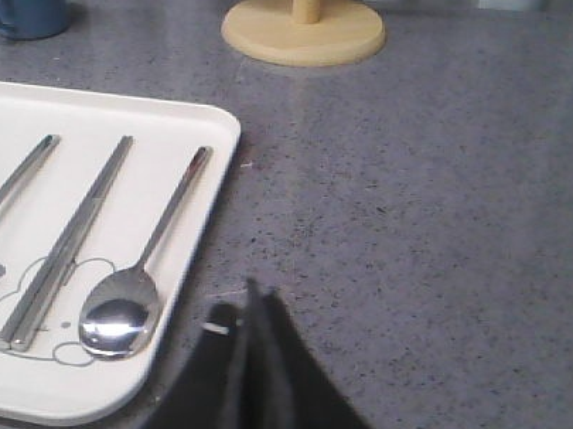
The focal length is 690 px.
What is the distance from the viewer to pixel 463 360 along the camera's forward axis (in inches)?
13.25

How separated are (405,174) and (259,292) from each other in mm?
148

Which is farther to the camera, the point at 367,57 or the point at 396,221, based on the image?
the point at 367,57

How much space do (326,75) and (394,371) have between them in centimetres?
29.9

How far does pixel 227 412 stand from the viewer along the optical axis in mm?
82

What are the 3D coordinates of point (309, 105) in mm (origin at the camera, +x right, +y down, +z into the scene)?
(17, -82, 522)

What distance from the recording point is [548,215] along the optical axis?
42.7cm

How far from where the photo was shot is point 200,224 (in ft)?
1.265

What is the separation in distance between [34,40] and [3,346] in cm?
35.5

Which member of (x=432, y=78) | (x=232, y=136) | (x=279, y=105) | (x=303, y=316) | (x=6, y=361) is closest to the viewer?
(x=6, y=361)

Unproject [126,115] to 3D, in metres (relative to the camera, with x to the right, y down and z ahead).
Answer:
(-0.115, -0.071, 0.491)

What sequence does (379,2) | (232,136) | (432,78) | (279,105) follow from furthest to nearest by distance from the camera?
1. (379,2)
2. (432,78)
3. (279,105)
4. (232,136)

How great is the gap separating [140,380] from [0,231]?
0.145 metres

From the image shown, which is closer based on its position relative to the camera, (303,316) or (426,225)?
(303,316)

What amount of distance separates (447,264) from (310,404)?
1.040 feet

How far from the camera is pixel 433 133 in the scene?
498 mm

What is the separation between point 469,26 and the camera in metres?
0.654

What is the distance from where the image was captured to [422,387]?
1.058 feet

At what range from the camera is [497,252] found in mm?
398

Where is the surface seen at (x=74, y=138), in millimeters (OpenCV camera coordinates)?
(-145, -52, 465)

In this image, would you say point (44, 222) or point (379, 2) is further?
point (379, 2)

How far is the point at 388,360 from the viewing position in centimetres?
33.3

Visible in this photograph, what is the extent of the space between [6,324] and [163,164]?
15.4cm
